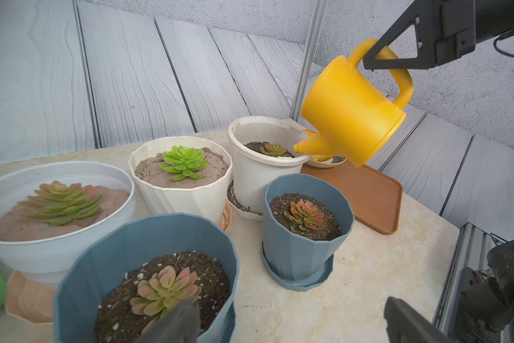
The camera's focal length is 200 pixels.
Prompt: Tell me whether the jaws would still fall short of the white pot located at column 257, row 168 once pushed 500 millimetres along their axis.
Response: nope

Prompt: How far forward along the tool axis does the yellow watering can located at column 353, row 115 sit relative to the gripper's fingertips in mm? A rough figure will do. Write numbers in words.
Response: two hundred thirteen millimetres

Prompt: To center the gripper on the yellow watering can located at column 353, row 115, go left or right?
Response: right

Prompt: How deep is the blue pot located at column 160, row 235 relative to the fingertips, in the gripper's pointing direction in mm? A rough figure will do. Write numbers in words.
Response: one hundred seventeen millimetres

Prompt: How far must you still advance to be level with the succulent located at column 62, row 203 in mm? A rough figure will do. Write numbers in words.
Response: one hundred twenty-three millimetres

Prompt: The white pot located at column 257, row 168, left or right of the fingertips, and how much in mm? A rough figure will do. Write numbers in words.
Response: forty-seven millimetres left

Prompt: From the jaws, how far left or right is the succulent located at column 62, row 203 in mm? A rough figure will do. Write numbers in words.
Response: two hundred thirty-seven millimetres left

